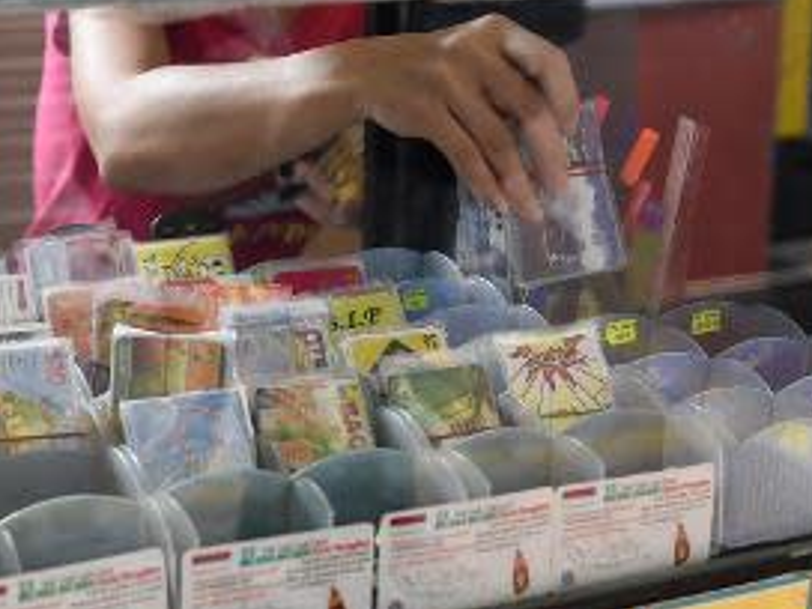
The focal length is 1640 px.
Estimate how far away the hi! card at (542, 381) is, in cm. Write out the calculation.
Opposite edges: (488, 373), (611, 373)
True span ~ 7.3 cm
Apparent span = 611 - 488 = 123 px
Distance = focal length * true span / apparent span = 1640 * 7.3 / 123 = 97.3 cm
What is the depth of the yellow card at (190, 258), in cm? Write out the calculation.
Opposite edges: (134, 264), (232, 254)
True span ~ 7.0 cm
Apparent span = sqrt((232 - 134)**2 + (264 - 254)**2) = 99 px
Distance = focal length * true span / apparent span = 1640 * 7.0 / 99 = 116.0 cm
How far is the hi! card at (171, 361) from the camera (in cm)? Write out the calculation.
Opposite edges: (111, 365), (231, 365)
True span ~ 6.9 cm
Apparent span = 231 - 111 = 120 px
Distance = focal length * true span / apparent span = 1640 * 6.9 / 120 = 94.3 cm
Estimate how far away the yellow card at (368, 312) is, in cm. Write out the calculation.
Opposite edges: (329, 317), (403, 303)
True span ~ 4.9 cm
Apparent span = sqrt((403 - 329)**2 + (317 - 303)**2) = 75 px
Distance = focal length * true span / apparent span = 1640 * 4.9 / 75 = 107.1 cm
